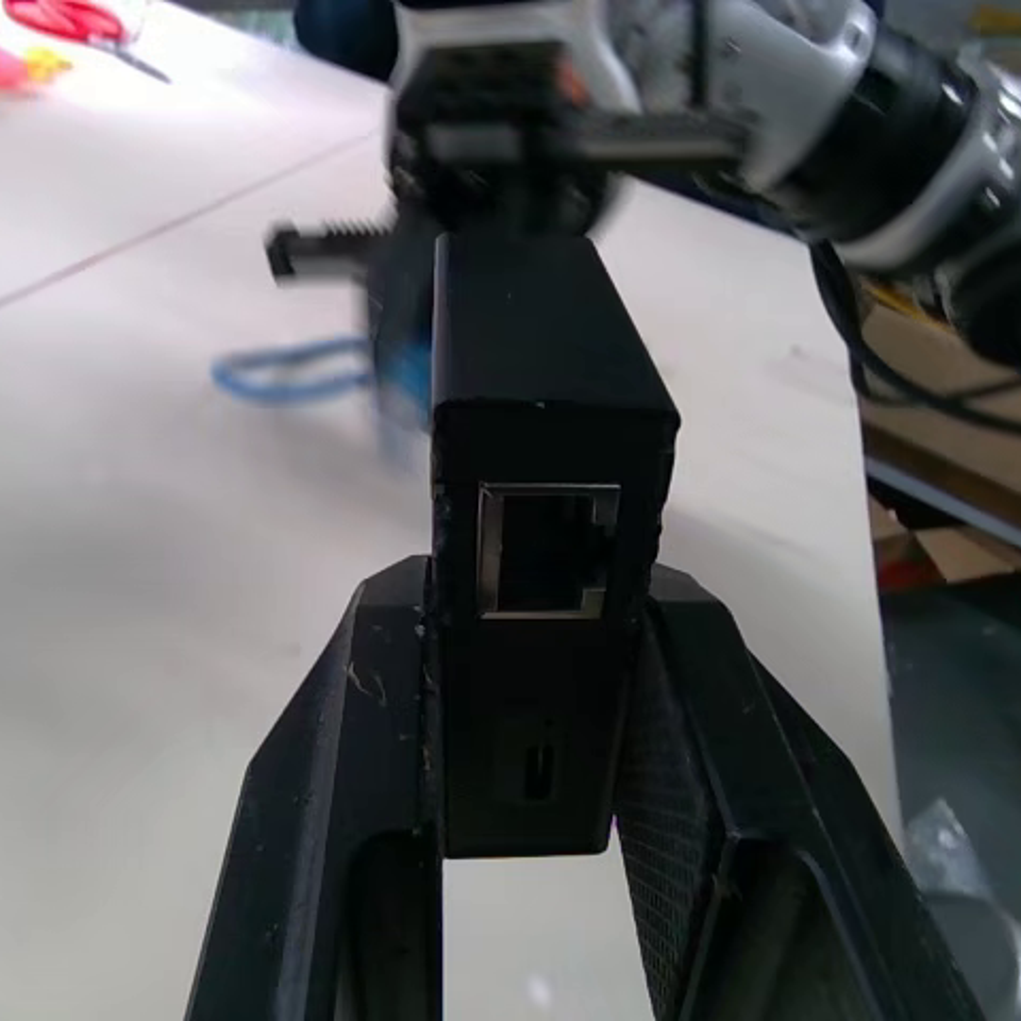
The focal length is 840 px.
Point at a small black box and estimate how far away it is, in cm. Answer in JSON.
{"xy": [539, 534], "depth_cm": 7.4}
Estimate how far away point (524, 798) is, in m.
0.085
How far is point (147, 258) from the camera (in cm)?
36.8
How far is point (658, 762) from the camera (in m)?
0.072
